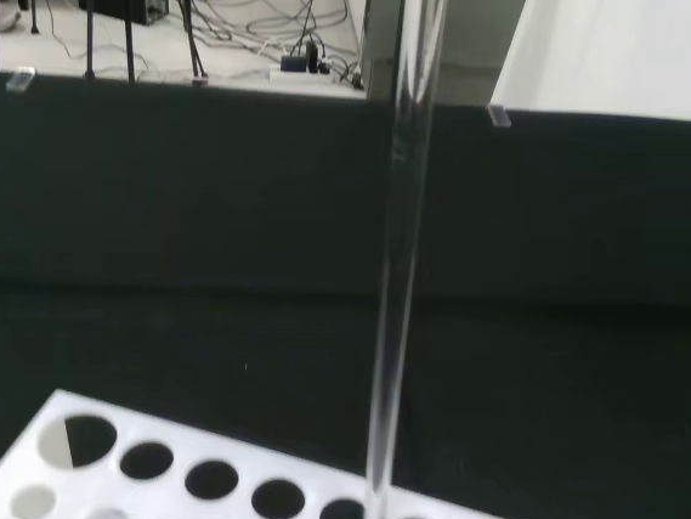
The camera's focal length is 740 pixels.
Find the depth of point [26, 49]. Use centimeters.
About 250.5 cm.
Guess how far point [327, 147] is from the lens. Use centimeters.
About 71.3 cm.
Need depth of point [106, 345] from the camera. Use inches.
About 18.6 in.
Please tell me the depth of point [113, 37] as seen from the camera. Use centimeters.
About 262.8 cm.
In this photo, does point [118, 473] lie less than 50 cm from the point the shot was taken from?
Yes.
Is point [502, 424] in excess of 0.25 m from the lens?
Yes.
